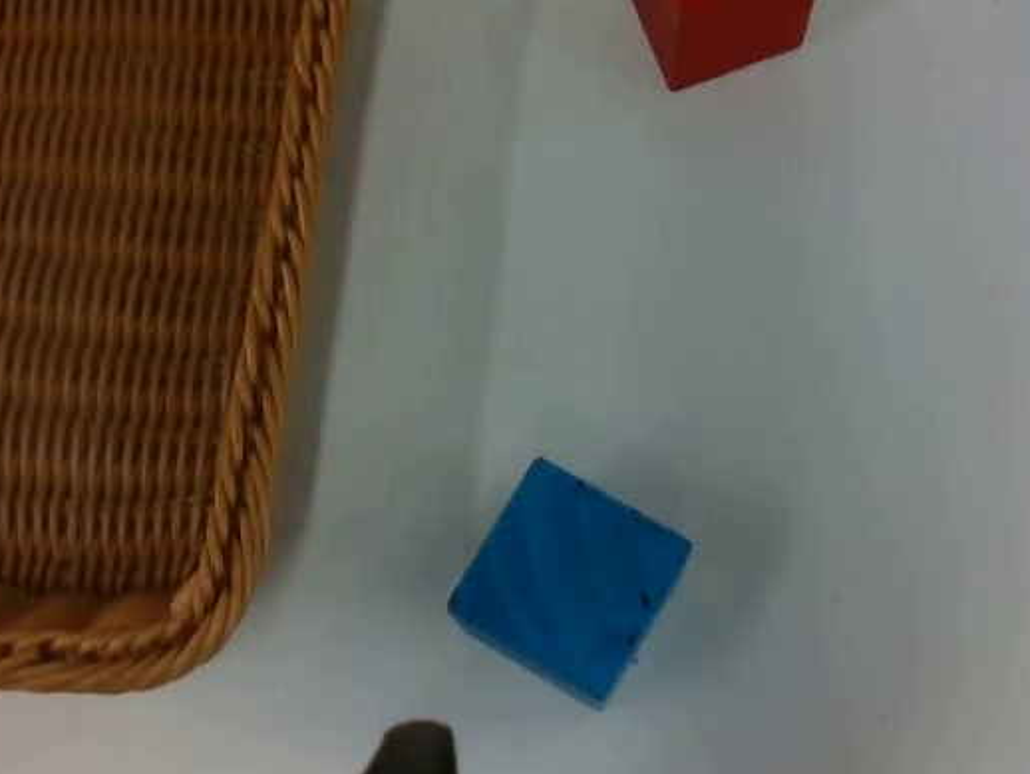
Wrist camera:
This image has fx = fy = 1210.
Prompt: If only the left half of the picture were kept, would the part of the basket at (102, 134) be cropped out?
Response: no

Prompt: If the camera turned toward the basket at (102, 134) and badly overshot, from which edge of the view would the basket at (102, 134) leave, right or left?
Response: right

